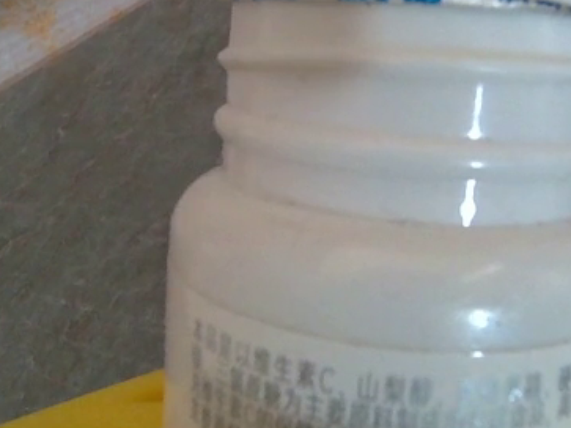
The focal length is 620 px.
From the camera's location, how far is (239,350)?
56mm

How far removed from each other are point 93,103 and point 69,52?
3.55 inches

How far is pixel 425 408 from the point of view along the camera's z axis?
0.051 m

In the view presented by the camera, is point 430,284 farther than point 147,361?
No

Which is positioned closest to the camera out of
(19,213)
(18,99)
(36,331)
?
(36,331)

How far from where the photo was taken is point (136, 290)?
1.027 feet

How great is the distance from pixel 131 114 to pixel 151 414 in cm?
37.4

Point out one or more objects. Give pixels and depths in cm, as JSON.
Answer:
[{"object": "bottle", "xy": [401, 293], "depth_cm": 5.0}]

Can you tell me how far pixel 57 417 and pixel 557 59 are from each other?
0.217 feet

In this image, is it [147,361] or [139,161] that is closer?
[147,361]

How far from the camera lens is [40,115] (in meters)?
0.446

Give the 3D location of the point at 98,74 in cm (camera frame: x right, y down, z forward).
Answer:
(-13.9, -10.5, 47.5)

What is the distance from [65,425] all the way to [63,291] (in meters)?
0.259

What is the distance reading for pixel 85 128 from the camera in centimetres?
42.4

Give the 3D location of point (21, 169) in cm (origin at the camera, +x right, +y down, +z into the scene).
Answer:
(-16.2, -2.9, 40.3)

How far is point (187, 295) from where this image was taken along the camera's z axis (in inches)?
2.38

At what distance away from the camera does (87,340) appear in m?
0.297

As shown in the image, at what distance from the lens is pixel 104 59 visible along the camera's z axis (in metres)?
0.493
